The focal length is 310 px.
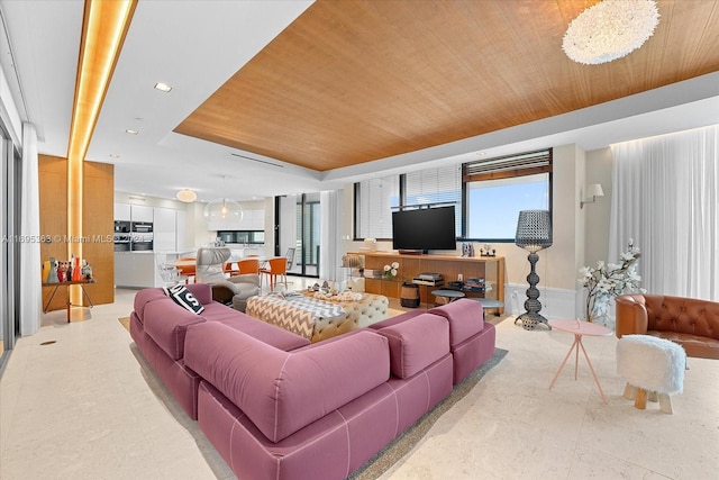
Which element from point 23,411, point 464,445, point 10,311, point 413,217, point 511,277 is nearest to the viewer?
point 464,445

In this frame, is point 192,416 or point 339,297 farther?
point 339,297

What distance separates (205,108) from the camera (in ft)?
12.4

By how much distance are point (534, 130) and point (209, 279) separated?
5.85 meters

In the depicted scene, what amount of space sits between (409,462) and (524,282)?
3996mm

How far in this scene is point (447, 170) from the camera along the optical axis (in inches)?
231

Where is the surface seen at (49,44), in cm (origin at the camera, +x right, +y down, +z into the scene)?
(-226, -143, 226)

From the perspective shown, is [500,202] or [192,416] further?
[500,202]

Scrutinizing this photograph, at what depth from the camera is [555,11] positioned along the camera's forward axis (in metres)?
2.16

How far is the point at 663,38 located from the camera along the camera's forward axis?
2.46 metres

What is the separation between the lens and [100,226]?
18.5ft

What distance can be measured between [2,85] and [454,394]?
15.6 ft

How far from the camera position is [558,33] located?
2.38 metres

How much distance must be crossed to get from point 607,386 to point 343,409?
248 cm

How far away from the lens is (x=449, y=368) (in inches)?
92.0

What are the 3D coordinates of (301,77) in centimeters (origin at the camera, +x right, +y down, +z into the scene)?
(-56, -159, 302)

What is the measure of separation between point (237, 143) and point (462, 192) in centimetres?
402

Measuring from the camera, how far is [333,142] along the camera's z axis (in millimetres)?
5082

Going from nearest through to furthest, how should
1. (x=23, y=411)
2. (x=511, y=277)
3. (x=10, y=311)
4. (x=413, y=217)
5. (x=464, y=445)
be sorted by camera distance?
(x=464, y=445) < (x=23, y=411) < (x=10, y=311) < (x=511, y=277) < (x=413, y=217)

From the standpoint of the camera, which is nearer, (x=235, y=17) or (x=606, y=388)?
(x=235, y=17)

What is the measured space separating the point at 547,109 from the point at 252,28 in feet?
11.6

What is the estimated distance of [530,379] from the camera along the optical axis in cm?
276

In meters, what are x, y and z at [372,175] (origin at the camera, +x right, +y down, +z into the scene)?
(0.28, -1.39, 6.73)
